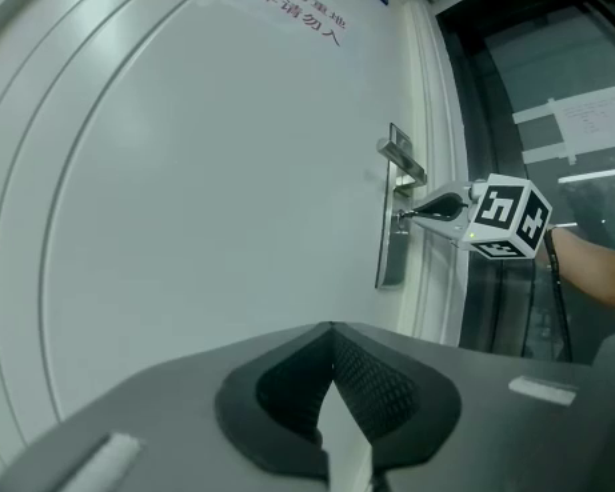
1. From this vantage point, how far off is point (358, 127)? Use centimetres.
30.6 centimetres.
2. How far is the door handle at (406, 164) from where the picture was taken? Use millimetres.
269 millimetres.
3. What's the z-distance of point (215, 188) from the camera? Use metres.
0.211 metres.
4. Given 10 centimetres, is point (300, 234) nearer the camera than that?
Nope.
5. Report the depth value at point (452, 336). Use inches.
16.9 inches.
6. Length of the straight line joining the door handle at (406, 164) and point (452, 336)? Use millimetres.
462 millimetres.
